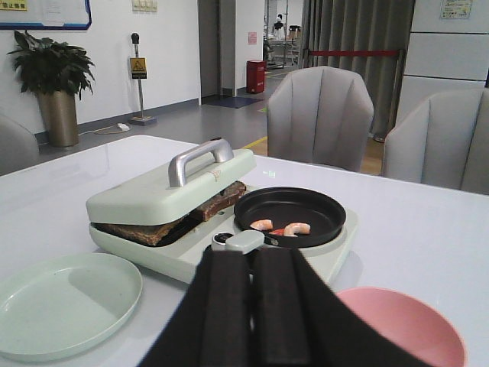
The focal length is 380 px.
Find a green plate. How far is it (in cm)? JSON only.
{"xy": [63, 305], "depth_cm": 47.0}
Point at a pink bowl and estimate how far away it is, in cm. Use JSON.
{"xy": [399, 317], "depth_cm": 40.4}
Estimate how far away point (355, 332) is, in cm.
7.1
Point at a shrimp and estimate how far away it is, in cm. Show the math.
Location: (302, 228)
Edge pixels: (284, 229), (309, 229)
Size in pixels = 309 - 284 = 25 px
Real size ≈ 3.5 cm
Depth = focal length · real size / size in pixels = 380 · 3.5 / 25 = 53.2 cm
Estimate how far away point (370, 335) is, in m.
0.070
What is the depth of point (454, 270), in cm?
55.8
